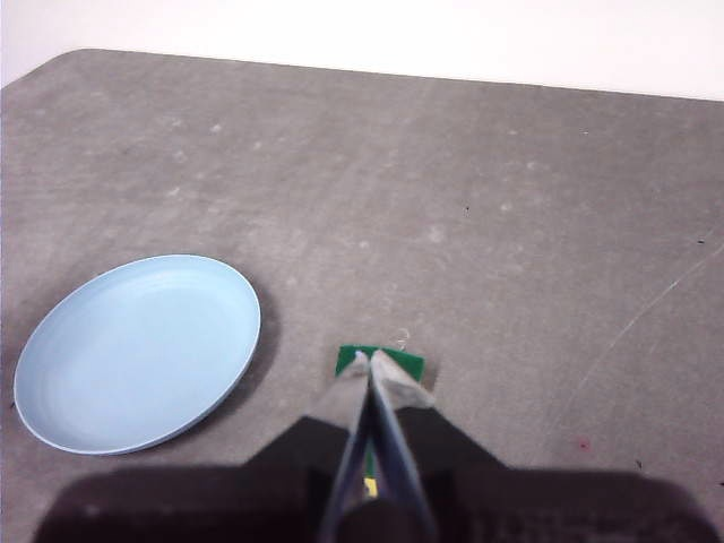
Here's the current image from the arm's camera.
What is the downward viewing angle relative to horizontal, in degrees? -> 46 degrees
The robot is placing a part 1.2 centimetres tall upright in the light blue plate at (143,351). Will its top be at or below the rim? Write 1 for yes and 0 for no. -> 1
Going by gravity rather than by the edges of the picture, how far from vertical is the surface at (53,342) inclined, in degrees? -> 62 degrees
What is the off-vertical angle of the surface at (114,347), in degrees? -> 88 degrees
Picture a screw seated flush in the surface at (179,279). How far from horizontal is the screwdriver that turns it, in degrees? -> 62 degrees
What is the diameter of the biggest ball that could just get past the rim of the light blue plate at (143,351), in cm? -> 19.2 centimetres
